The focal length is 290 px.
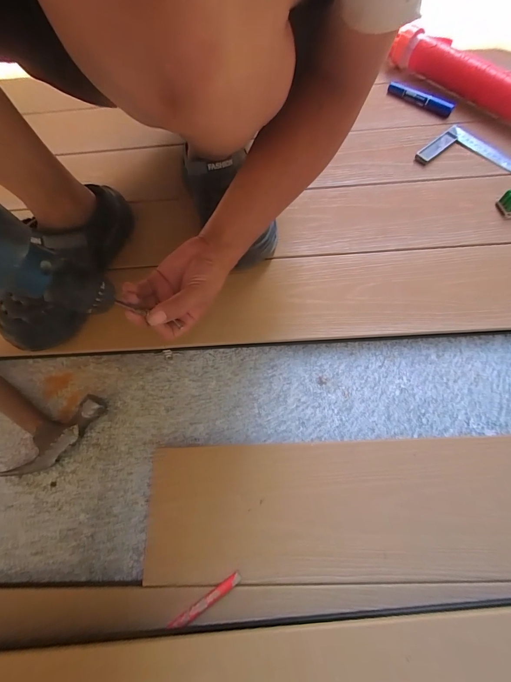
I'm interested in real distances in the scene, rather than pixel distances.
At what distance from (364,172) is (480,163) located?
0.213 m

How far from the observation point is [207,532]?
13.45 inches

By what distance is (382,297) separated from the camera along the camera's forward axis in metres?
0.445

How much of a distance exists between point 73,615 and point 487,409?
58.3cm

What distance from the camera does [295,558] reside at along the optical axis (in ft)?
1.059

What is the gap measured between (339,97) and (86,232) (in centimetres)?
38.1

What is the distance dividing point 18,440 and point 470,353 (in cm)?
67.8

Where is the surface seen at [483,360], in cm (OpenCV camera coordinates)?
(33.8, 2.9, 42.3)

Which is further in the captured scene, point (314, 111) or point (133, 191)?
point (133, 191)

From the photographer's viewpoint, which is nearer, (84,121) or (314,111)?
(314,111)

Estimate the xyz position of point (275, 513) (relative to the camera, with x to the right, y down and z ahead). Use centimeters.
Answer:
(2.4, 20.6, 34.1)

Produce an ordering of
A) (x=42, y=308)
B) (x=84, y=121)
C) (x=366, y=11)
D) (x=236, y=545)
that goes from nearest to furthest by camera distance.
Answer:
(x=366, y=11)
(x=236, y=545)
(x=42, y=308)
(x=84, y=121)

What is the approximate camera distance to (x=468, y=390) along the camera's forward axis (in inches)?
16.10

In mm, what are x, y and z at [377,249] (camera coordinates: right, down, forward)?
(203, -152, 474)

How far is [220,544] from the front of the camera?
0.334 m

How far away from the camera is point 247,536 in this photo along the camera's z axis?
13.12 inches

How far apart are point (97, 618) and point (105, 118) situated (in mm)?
768

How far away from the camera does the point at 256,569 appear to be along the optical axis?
32.0 centimetres

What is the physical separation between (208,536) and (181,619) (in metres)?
0.078

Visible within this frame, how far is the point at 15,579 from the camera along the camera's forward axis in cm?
35.2

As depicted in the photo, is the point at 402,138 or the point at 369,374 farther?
the point at 402,138

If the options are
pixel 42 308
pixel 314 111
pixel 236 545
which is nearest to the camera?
pixel 314 111

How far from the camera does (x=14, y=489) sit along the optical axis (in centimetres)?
39.0
